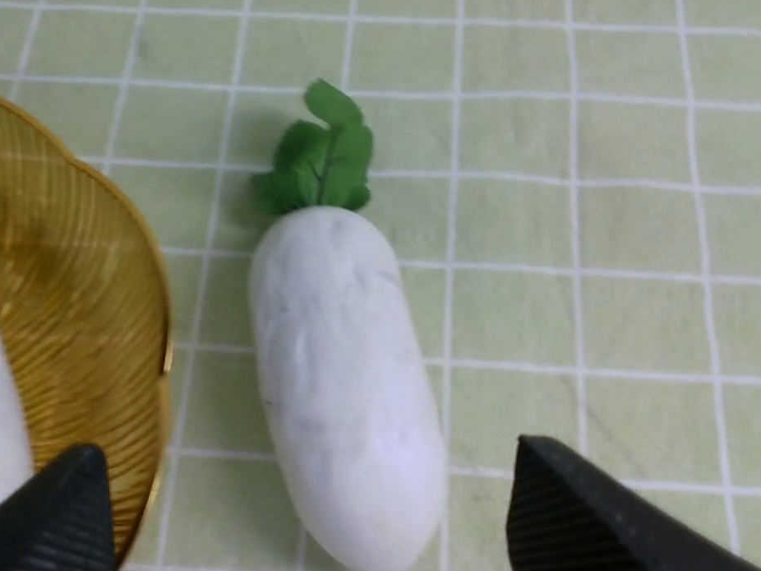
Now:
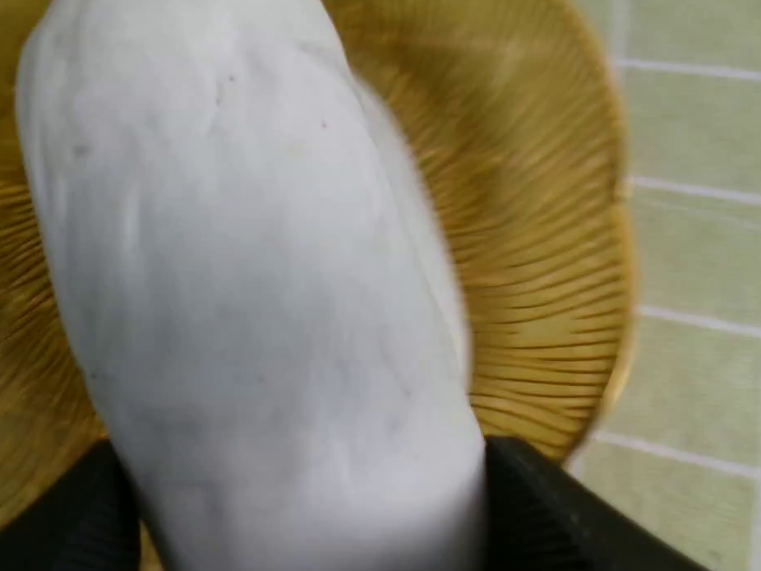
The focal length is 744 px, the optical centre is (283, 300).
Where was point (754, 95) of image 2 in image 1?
hidden
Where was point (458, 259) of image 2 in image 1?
[77, 430]
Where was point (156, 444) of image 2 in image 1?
moved
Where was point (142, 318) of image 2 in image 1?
moved
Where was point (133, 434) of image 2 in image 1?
moved
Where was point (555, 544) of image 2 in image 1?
on the gripper
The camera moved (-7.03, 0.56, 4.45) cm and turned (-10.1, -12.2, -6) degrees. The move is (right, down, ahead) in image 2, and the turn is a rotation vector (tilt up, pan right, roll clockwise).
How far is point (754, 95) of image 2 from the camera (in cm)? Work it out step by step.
In image 1: hidden, so can't triangulate
Estimated depth ~ 22.9 cm
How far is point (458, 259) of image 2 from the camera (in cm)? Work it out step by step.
In image 1: (77, 430)
Lens distortion: small
Without the rotation = (77, 430) rotated by (10.1, 12.2, 6) degrees = (237, 282)
Parallax in x = 237 - 458 = -221 px
Pixels from centre = 237 - 283 = -46 px
Depth = (focal length * move right - pixels from centre * move ahead) / parallax = (744 * (-7.03) - (-46) * 4.45) / (-221) = (-5230.32 - (-204.7)) / (-221) = -5025.62 / (-221) = 22.7 cm
